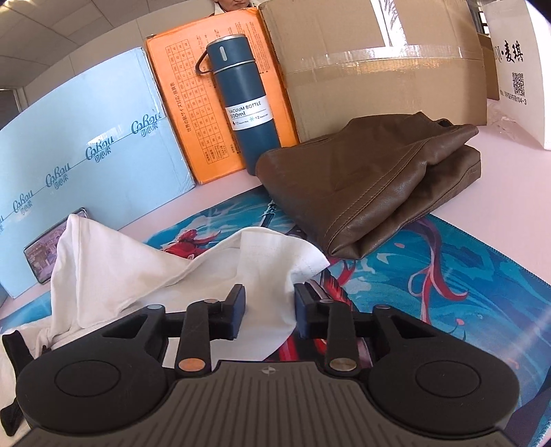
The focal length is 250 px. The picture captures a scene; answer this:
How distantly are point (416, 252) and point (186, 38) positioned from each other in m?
0.444

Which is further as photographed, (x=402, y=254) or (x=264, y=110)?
(x=264, y=110)

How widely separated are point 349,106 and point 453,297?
0.361m

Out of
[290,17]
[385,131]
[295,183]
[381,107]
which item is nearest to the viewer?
[295,183]

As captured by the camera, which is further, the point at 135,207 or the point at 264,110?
the point at 135,207

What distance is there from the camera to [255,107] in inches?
13.70

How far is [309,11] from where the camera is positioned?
30.2 centimetres

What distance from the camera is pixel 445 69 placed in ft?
1.036

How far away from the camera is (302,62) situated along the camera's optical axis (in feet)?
1.154

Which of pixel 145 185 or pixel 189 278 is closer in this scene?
pixel 189 278

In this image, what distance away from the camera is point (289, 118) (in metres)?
0.428

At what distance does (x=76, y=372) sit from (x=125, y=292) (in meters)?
0.154

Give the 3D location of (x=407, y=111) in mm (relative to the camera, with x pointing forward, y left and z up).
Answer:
(377, -254, 212)

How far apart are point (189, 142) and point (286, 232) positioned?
0.886 ft

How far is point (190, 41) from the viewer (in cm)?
33.1

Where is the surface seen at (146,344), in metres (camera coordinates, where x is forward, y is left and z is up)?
(0.064, 0.035, -0.034)

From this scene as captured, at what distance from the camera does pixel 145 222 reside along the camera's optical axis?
39.1 centimetres

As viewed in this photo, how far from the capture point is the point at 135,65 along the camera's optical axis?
317 mm

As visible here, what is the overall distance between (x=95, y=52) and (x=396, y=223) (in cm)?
452.2

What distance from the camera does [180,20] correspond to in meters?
2.819

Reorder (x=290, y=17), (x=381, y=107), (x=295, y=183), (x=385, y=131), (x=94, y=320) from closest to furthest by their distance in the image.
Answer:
(x=94, y=320), (x=295, y=183), (x=385, y=131), (x=290, y=17), (x=381, y=107)

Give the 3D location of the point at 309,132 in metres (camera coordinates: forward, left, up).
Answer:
(0.423, -0.075, 0.168)

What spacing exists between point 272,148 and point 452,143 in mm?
263
